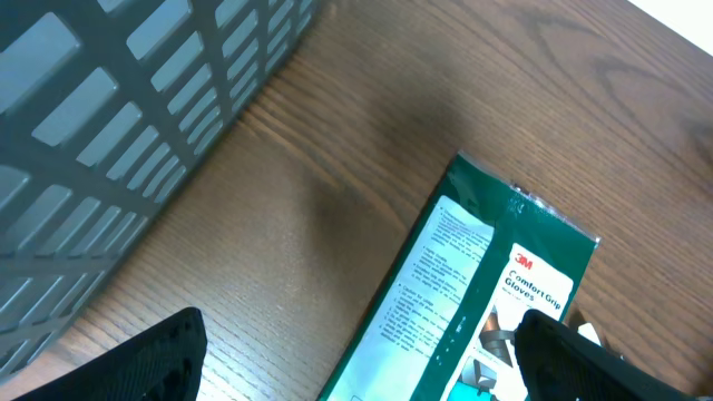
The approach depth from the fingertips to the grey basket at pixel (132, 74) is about 0.052 meters.
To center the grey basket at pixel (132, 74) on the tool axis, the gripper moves 0.073 meters to the left and 0.058 meters up.
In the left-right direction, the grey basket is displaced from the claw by 0.073 meters to the left.
